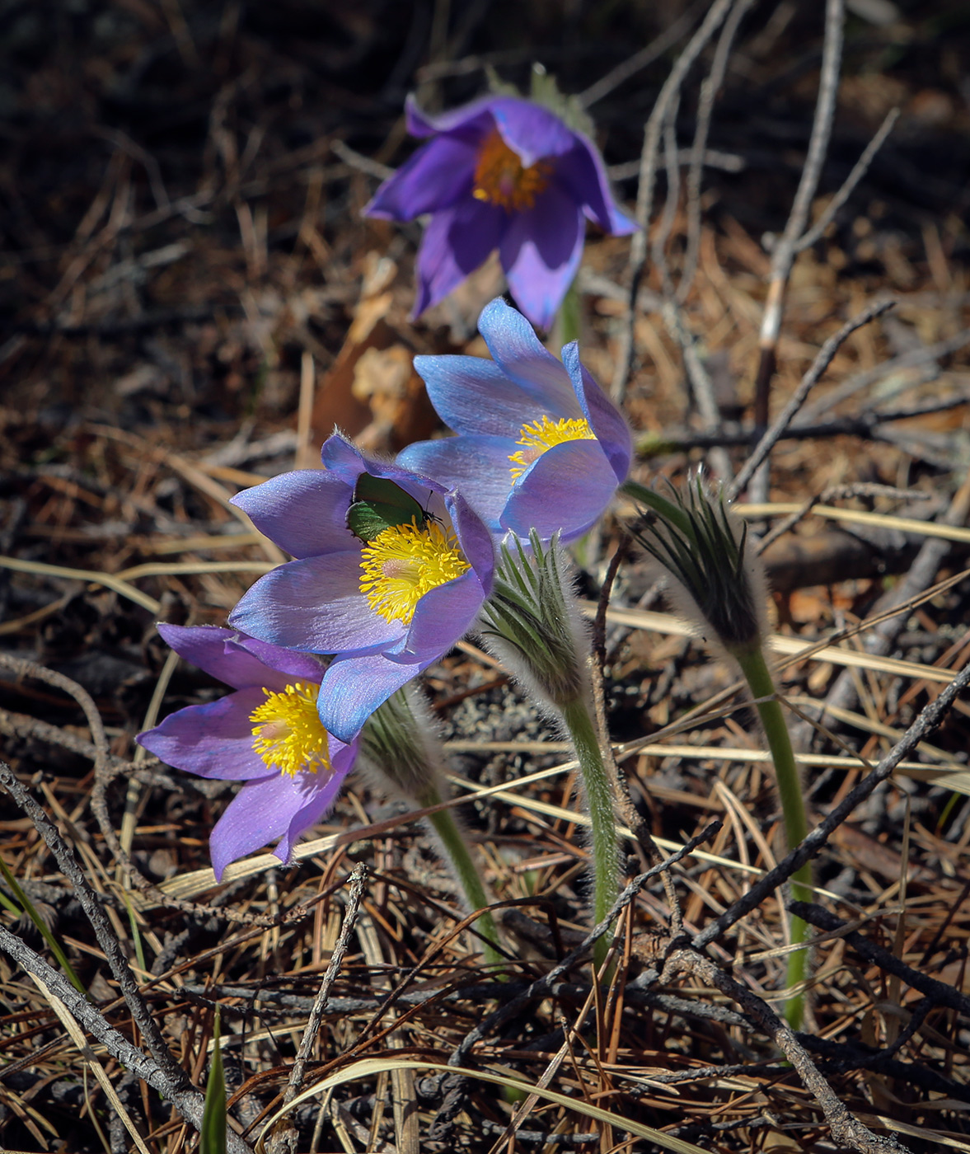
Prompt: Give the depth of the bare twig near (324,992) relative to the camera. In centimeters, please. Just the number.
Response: 22.4

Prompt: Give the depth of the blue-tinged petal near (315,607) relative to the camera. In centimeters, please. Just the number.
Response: 24.5

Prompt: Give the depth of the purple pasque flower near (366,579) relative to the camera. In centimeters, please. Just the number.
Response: 24.6

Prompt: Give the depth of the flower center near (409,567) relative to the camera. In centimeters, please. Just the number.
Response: 24.3

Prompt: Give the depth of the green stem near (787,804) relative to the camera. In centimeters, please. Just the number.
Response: 25.2

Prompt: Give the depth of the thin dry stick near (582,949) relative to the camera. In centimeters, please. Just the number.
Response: 24.2

